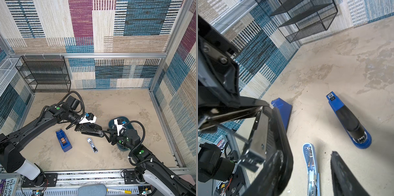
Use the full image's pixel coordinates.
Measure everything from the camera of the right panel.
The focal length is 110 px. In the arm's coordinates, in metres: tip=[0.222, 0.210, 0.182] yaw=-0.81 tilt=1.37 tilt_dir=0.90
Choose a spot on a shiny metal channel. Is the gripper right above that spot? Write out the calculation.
Shiny metal channel: at (258, 128)
Going straight down, the gripper lands at: (360, 194)
Offset right in the image: about -0.037 m
Offset up in the image: about 0.027 m
Image right, in the arm's axes = (cos(yaw), sin(yaw)) = (cos(-0.81), sin(-0.81)) = (0.689, -0.724)
Image up, in the arm's axes = (-sin(yaw), cos(yaw)) = (0.724, 0.689)
Move = offset right * image right + offset up * image up = -0.037 * (0.689, -0.724) + 0.027 * (0.724, 0.689) = (-0.006, 0.045) m
Target = tip + move = (0.222, 0.210) + (-0.006, 0.045) = (0.216, 0.255) m
Distance to move = sqrt((-0.006)^2 + 0.045^2) = 0.045 m
Lined up (within 0.02 m)? 0.045 >= 0.02, so no
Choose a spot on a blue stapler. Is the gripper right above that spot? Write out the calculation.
Blue stapler: at (349, 121)
Going straight down, the gripper lands at: (360, 194)
Offset right in the image: about 0.030 m (as if seen from straight overhead; perspective puts the point's pixel left of the landing spot)
Offset up in the image: about 0.090 m
Image right, in the arm's axes = (cos(yaw), sin(yaw)) = (cos(-0.81), sin(-0.81)) = (0.689, -0.724)
Image up, in the arm's axes = (-sin(yaw), cos(yaw)) = (0.724, 0.689)
Move = offset right * image right + offset up * image up = 0.030 * (0.689, -0.724) + 0.090 * (0.724, 0.689) = (0.086, 0.040) m
Target = tip + move = (0.222, 0.210) + (0.086, 0.040) = (0.308, 0.250) m
Distance to move = sqrt(0.086^2 + 0.040^2) = 0.095 m
Lined up (within 0.02 m)? 0.095 >= 0.02, so no
